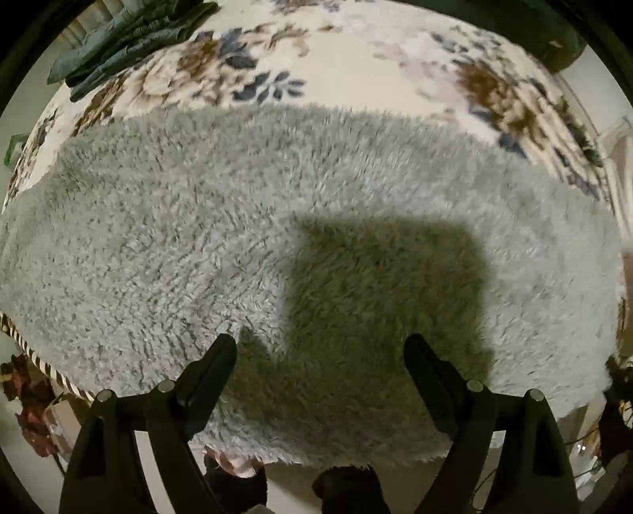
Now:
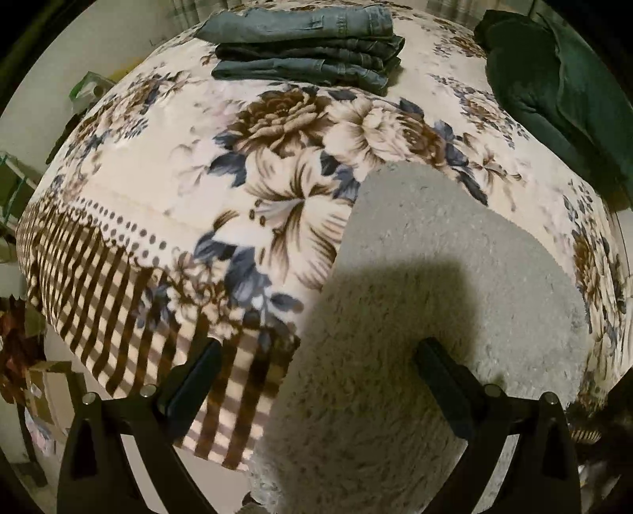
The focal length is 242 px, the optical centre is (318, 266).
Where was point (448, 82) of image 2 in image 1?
out of view
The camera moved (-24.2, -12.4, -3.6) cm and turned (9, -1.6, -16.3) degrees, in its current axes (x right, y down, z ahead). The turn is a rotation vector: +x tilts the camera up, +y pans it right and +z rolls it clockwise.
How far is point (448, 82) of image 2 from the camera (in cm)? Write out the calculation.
Same point in image 1: out of view, so can't triangulate
Estimated depth ≈ 33.8 cm
